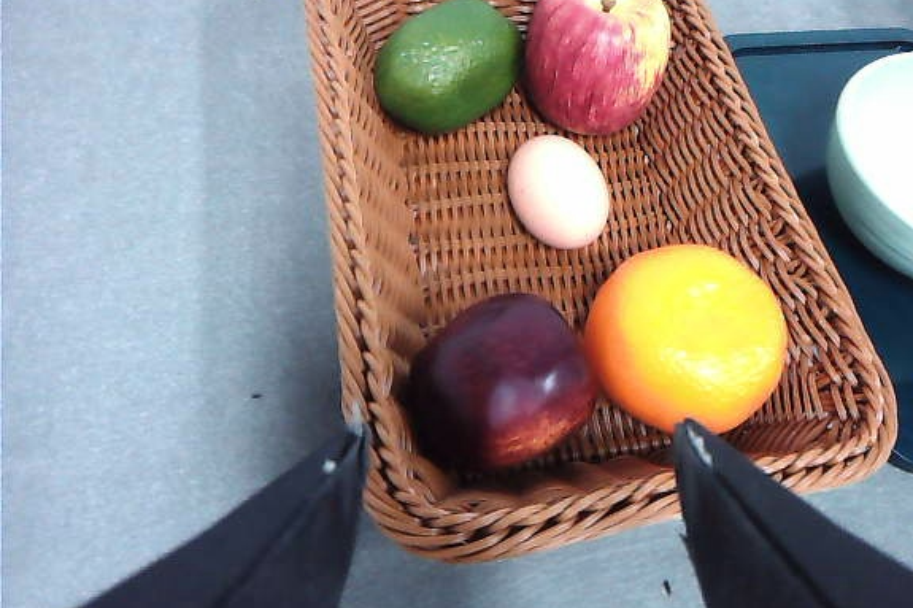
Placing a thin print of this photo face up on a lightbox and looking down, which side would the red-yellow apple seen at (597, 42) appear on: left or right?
Right.
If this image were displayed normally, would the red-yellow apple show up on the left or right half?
Right.
